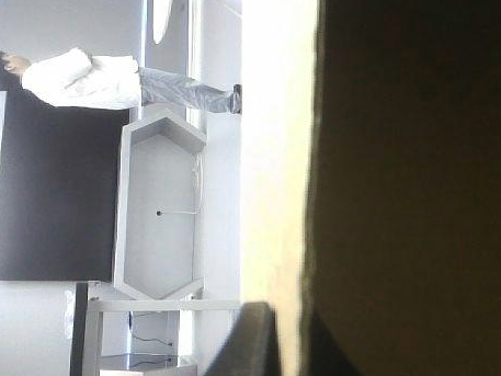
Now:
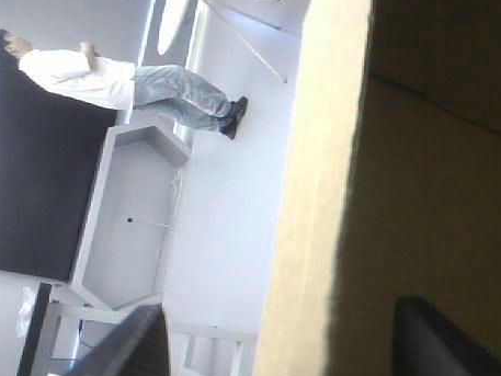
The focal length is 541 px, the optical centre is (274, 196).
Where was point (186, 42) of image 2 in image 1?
[185, 27]
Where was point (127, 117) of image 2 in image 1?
[139, 113]
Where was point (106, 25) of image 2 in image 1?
[103, 26]
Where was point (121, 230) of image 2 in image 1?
[152, 224]
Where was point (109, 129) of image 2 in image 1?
[123, 128]
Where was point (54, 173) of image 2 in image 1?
[78, 180]
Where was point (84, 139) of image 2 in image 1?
[102, 142]
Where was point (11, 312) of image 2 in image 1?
[58, 317]
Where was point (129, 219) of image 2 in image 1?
[158, 212]
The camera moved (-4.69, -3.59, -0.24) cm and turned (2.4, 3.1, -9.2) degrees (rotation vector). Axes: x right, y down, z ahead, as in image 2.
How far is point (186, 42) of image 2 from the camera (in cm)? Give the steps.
Match in image 1: (185, 27)
Lens distortion: small
With the camera's turn undone = (185, 27) rotated by (-2.4, -3.1, 9.2) degrees = (182, 36)
Parallax in y = 36 − 42 = -6 px, too small to triangulate
Depth ≈ 480.7 cm
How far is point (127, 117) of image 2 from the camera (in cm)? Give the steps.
Match in image 1: (139, 113)
Lens distortion: small
With the camera's turn undone = (139, 113) rotated by (-2.4, -3.1, 9.2) degrees = (122, 112)
Parallax in x = 122 − 127 = -5 px, too small to triangulate
Depth ≈ 463.6 cm
